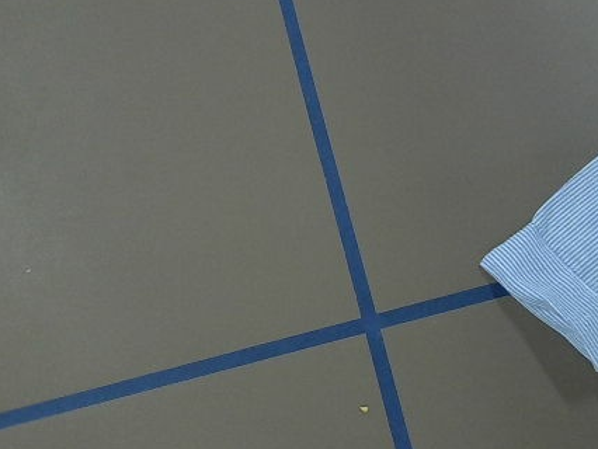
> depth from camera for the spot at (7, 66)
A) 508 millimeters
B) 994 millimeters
A
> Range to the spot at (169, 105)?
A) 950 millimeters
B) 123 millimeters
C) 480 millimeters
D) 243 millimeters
C
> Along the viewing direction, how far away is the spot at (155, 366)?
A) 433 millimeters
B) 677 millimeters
A
